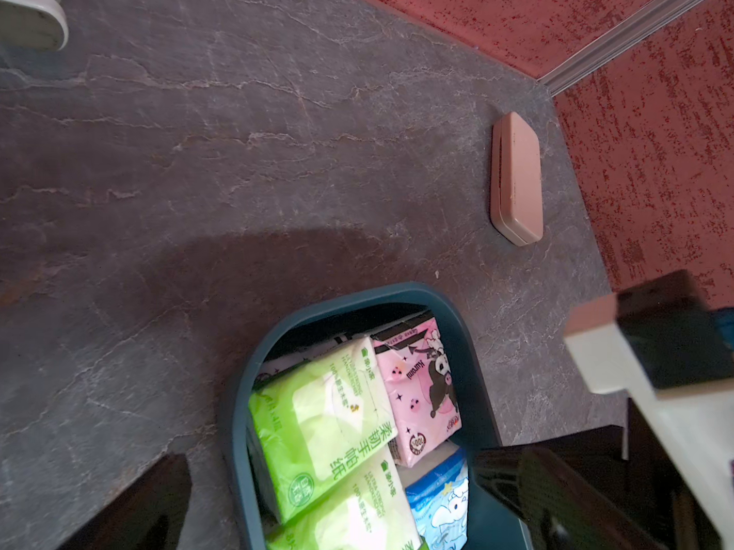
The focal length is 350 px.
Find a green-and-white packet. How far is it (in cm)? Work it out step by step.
Pixel: (323, 417)
Edges: (265, 460), (383, 382)
Apparent size = √((383 − 265)² + (460 − 382)²) = 141 px
Actual size ≈ 6.9 cm
Depth = focal length × actual size ÷ apparent size = 350 × 6.9 ÷ 141 = 17.1 cm
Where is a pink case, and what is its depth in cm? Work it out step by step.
Pixel: (515, 163)
Edges: (511, 112), (518, 245)
Apparent size = √((518 − 511)² + (245 − 112)²) = 133 px
Actual size ≈ 16.5 cm
Depth = focal length × actual size ÷ apparent size = 350 × 16.5 ÷ 133 = 43.4 cm
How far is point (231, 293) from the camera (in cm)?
21.3
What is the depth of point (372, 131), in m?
0.326
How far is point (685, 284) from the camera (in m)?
0.122
